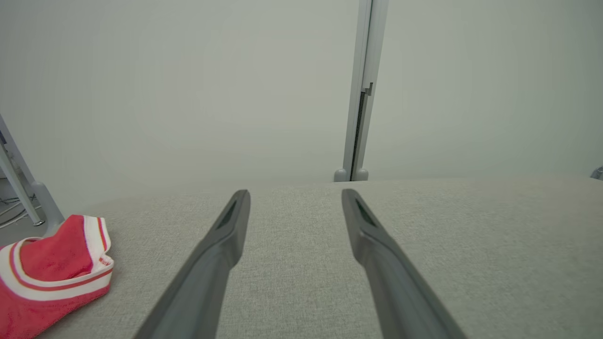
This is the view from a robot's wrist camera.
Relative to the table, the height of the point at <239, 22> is 29.9 cm.
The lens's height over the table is 18.9 cm.
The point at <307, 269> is 0.0 cm above the table.
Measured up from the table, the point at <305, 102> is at 10.6 cm.
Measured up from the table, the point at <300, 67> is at 19.7 cm.
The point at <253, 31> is 27.8 cm above the table.
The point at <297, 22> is 29.8 cm above the table.
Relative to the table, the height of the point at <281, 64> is 20.3 cm.
